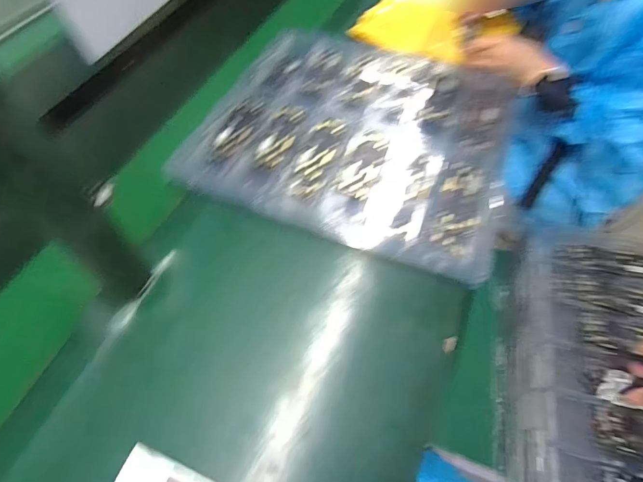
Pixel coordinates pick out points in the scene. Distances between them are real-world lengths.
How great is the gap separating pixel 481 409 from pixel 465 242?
0.950 ft

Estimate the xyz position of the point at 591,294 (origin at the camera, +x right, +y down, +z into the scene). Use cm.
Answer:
(40.7, 8.0, 58.4)

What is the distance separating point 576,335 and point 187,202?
1.923 feet

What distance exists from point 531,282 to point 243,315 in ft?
1.45

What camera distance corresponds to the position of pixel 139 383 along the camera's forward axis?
0.39m

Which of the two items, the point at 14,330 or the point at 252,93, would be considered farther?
the point at 252,93

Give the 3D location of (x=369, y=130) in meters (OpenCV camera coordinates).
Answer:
(0.070, -0.165, 0.552)

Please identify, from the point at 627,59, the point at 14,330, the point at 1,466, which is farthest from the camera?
the point at 627,59

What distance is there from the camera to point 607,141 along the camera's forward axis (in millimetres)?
589

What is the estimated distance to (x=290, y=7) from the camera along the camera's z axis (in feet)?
2.44

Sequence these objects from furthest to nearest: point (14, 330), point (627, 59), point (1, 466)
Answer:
point (627, 59), point (14, 330), point (1, 466)

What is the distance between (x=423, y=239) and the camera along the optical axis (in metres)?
0.47

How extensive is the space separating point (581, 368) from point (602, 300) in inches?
4.56

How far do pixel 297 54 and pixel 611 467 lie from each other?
0.74 meters

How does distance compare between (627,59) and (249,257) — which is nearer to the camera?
(249,257)

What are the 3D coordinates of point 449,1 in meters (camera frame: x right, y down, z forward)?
(0.243, -0.462, 0.723)

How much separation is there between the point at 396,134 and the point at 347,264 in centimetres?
22.2

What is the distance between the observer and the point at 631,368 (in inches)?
19.68

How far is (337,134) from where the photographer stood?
54.5cm

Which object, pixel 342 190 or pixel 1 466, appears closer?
pixel 1 466

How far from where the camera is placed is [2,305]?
1.466ft

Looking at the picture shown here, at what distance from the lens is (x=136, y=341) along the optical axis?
15.59 inches

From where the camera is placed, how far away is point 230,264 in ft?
1.48
